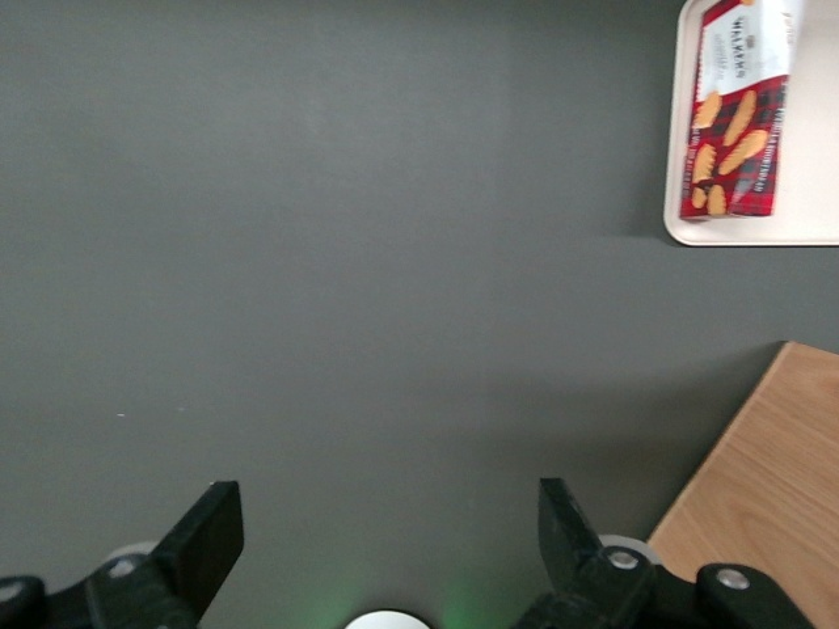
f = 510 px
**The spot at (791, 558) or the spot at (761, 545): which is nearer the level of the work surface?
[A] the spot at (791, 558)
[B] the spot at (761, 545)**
B

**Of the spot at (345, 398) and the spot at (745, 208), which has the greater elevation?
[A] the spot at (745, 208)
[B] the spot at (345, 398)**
A

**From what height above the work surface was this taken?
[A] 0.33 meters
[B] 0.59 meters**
B

